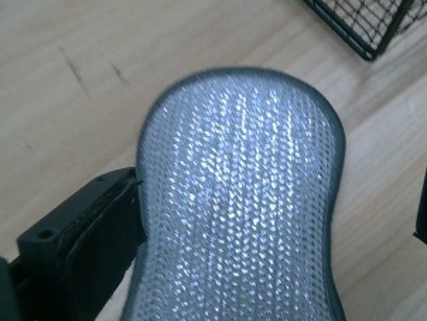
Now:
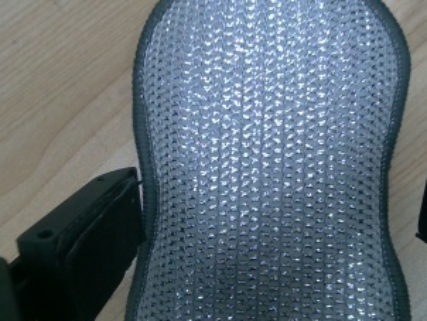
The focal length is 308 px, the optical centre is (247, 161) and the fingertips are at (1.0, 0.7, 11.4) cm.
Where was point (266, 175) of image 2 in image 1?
[231, 225]
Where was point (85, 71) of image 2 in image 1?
[102, 143]
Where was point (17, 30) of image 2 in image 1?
[57, 112]
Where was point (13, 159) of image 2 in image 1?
[39, 210]
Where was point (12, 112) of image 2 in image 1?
[43, 173]
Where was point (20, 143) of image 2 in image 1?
[46, 197]
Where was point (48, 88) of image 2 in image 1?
[74, 155]
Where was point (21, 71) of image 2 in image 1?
[56, 142]
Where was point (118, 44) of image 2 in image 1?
[128, 123]
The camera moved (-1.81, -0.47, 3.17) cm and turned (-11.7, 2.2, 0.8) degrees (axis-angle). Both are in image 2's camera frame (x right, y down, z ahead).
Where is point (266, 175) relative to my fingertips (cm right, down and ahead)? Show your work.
Match in image 1: (231, 225)
Lens distortion: small
With the camera's turn undone = (231, 225) rotated by (11.7, -2.2, -0.8) degrees = (220, 162)
Disparity in x = 220 − 266 = -46 px
Pixels from centre = 220 − 247 = -27 px
Depth = (focal length × move right − pixels from centre × move ahead) / disparity = (308 × (-1.81) − (-27) × 3.17) / (-46) = (-557.48 − (-85.59)) / (-46) = -471.89 / (-46) = 10.3 cm
Right of the camera = (x − centre x) × depth / focal length = (266 − 247) × 10.3 / 308 = 0.6 cm
Down from the camera = (y − centre y) × depth / focal length = (175 − 161) × 10.3 / 308 = 0.5 cm
Offset = (right, down, depth) − fingertips = (0.6, 0.5, 10.3) − (1.0, 0.7, 11.4) = (-0.4, -0.2, -1.1) cm
Between the fingers? yes
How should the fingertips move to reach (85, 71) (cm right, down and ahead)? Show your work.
Match in image 1: (102, 143)
Lens distortion: small
With the camera's turn undone = (102, 143) rotated by (11.7, -2.2, -0.8) degrees = (81, 79)
Disparity in y = 79 − 71 = 8 px, too small to triangulate
Depth by eye ≈ 12.7 cm
Right of the camera = (x − centre x) × depth / focal length = (85 − 247) × 12.7 / 308 = -6.7 cm
Down from the camera = (y − centre y) × depth / focal length = (71 − 161) × 12.7 / 308 = -3.7 cm
Offset = (right, down, depth) − fingertips = (-6.7, -3.7, 12.7) − (1.0, 0.7, 11.4) = (-7.7, -4.4, 1.3) cm
Between the fingers? no
